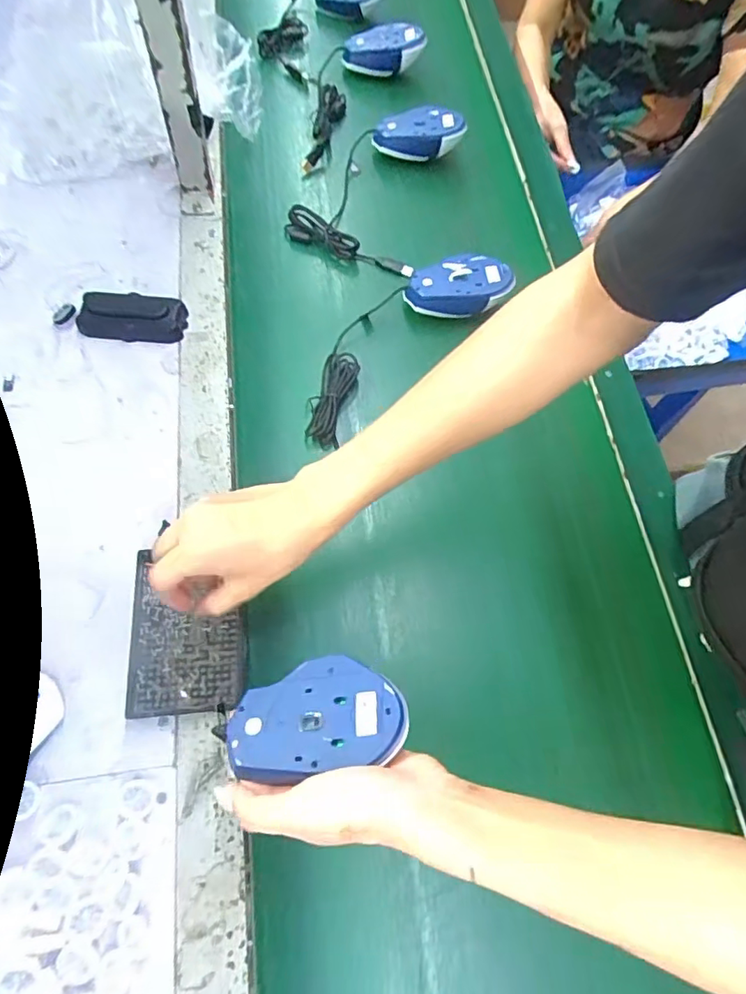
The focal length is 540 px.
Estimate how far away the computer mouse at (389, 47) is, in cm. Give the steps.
Edge pixels: (342, 48), (425, 48)
Physical span ≈ 12.2 cm
Span in the image = 425 - 342 = 83 px
Distance from the camera = focal length * physical span / span in the image = 540 * 12.2 / 83 = 79.4 cm
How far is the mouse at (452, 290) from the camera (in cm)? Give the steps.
Edge pixels: (404, 287), (515, 286)
Physical span ≈ 12.6 cm
Span in the image = sqrt((515 - 404)^2 + (287 - 286)^2) = 111 px
Distance from the camera = focal length * physical span / span in the image = 540 * 12.6 / 111 = 61.3 cm
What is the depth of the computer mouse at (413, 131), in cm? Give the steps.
Edge pixels: (376, 150), (465, 120)
Physical span ≈ 12.6 cm
Span in the image = sqrt((465 - 376)^2 + (150 - 120)^2) = 94 px
Distance from the camera = focal length * physical span / span in the image = 540 * 12.6 / 94 = 72.4 cm
